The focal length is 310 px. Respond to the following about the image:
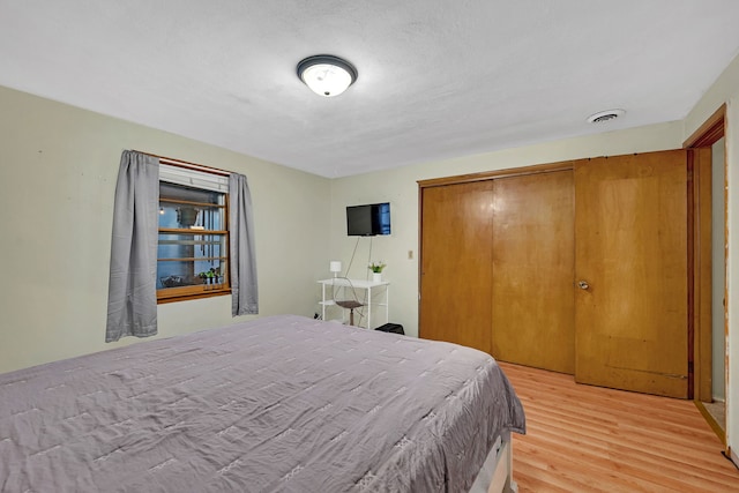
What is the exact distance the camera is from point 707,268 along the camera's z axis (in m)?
2.59

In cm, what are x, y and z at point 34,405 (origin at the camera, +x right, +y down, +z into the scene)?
(-128, 61, 120)

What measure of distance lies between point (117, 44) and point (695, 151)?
4243 millimetres

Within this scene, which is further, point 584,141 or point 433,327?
point 433,327

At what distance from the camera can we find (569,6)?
1.44 metres

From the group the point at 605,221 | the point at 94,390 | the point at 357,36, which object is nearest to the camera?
the point at 94,390

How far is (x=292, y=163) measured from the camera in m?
4.11

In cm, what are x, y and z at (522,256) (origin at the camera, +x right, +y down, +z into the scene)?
(169, 12, 346)

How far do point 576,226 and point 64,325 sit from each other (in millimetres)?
4540

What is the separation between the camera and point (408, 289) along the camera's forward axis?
166 inches

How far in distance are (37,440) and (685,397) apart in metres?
4.12

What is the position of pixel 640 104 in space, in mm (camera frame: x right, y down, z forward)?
(2088, -1095, 2412)

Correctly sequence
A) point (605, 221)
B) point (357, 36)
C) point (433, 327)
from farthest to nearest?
1. point (433, 327)
2. point (605, 221)
3. point (357, 36)

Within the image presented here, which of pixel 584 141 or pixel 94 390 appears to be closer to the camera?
pixel 94 390

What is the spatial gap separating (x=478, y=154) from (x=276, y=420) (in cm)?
349

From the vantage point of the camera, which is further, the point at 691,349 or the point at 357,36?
the point at 691,349

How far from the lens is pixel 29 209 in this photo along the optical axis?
91.0 inches

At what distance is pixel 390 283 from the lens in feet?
14.3

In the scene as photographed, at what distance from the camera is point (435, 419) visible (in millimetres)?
1154

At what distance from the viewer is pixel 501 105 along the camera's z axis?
243 cm

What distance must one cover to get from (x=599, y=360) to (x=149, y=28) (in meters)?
4.16

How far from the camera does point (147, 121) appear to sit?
9.16 feet

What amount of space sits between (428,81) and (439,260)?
236 centimetres
